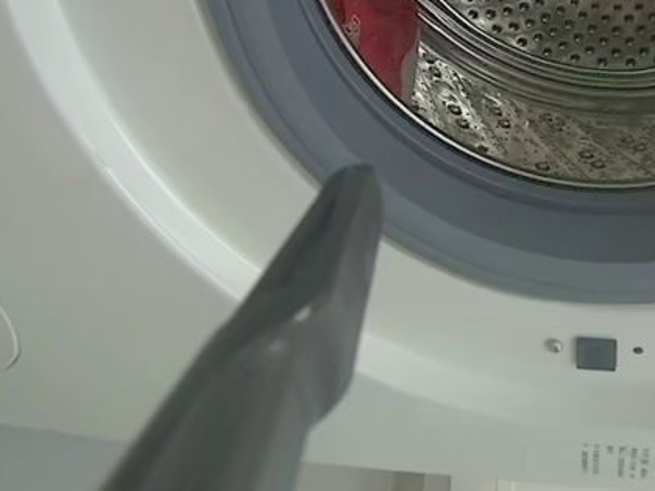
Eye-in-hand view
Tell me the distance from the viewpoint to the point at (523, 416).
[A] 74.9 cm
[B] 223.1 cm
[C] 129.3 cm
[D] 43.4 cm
[D] 43.4 cm
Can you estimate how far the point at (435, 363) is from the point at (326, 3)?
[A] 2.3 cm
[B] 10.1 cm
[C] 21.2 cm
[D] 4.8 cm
[C] 21.2 cm
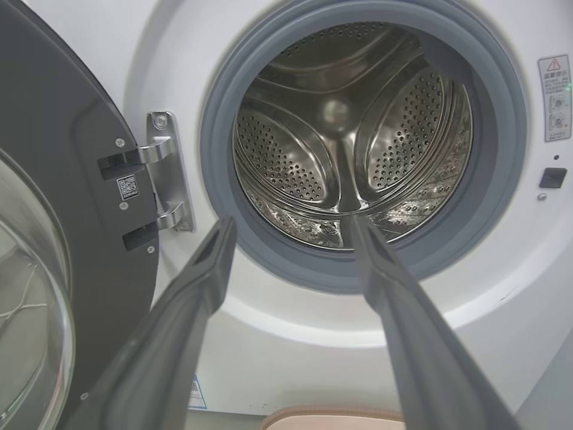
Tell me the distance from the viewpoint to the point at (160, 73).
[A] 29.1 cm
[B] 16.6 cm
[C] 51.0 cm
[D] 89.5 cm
[A] 29.1 cm
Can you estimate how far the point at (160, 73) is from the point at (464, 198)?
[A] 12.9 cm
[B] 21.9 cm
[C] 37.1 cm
[C] 37.1 cm
